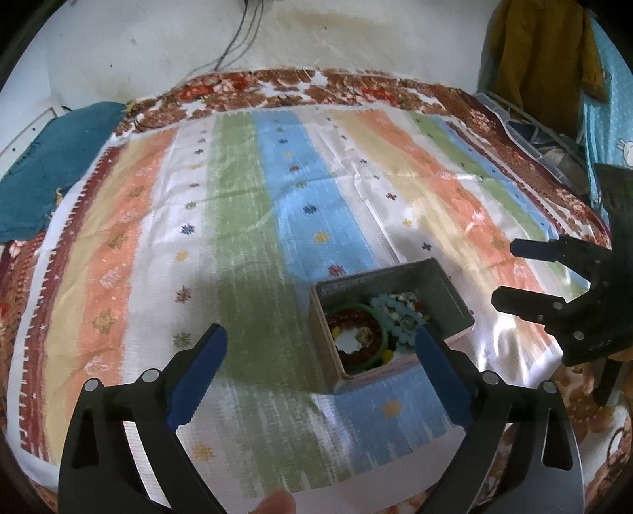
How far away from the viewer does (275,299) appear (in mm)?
268

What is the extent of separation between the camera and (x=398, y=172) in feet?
1.476

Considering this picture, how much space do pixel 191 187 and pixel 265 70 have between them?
68.8cm

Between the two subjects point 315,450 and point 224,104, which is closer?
point 315,450

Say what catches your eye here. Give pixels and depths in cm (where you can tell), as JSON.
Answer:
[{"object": "wide striped woven mat", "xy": [245, 221], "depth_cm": 34.1}, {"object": "light-blue dotted cloth", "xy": [611, 118]}, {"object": "mustard-yellow garment", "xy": [542, 59]}, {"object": "stained off-white plaster wall", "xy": [336, 35]}]

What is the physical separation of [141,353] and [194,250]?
154 mm

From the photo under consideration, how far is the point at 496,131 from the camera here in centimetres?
81.2

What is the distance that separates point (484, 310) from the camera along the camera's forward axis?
0.268m

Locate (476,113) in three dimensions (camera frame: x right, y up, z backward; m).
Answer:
(0.744, 0.706, -0.825)

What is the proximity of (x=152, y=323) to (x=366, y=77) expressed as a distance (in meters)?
1.086

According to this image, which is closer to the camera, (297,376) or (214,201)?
(297,376)

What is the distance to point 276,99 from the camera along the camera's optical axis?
0.661 metres

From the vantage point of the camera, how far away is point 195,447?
15.1 centimetres

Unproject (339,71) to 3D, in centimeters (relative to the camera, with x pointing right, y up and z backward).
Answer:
(7.6, 77.3, -76.9)

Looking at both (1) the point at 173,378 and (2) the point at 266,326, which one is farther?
(2) the point at 266,326

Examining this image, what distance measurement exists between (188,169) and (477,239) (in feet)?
1.849

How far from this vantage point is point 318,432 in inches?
7.10

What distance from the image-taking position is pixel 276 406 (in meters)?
0.192
